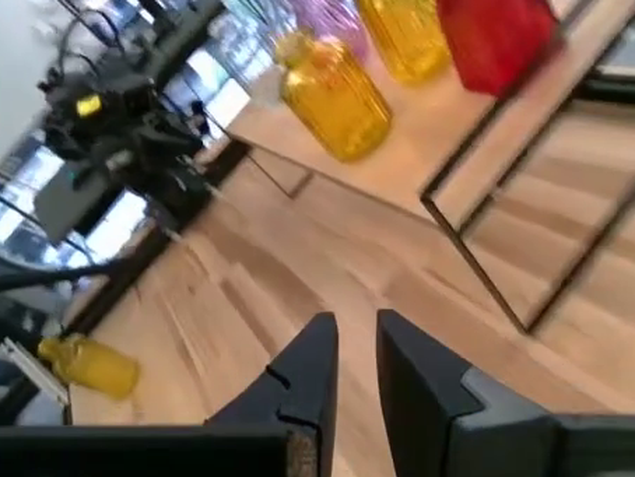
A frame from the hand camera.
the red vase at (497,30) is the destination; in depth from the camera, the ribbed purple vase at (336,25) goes closer
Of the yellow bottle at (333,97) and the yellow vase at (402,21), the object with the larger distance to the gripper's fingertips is the yellow vase.
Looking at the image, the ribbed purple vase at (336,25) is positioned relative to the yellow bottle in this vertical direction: up.
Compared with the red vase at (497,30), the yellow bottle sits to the left in the photo.
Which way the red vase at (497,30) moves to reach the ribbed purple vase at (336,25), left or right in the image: left.
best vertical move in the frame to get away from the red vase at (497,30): down
